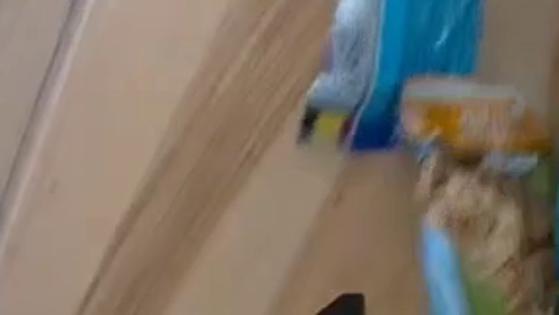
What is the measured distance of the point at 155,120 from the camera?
17.0 cm

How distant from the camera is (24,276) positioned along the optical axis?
6.81 inches

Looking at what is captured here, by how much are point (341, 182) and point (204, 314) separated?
48 millimetres

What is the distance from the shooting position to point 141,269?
6.63 inches

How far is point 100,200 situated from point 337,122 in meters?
0.06

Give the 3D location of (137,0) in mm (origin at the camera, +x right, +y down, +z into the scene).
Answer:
(-34, -39, 172)

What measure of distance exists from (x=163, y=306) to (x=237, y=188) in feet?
0.12

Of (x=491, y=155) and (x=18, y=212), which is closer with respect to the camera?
(x=491, y=155)

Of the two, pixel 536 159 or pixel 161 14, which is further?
pixel 161 14

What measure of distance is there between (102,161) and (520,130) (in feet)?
0.34

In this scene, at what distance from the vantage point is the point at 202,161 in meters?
0.17

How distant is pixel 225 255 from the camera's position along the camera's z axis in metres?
0.17

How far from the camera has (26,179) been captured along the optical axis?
0.572 feet

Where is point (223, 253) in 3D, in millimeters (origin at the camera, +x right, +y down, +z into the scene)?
(-13, 25, 165)

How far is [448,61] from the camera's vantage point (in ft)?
0.45

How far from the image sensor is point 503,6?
154mm

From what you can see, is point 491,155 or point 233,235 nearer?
point 491,155

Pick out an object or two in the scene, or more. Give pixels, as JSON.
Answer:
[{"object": "tan-and-green granola bar", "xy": [491, 274]}]
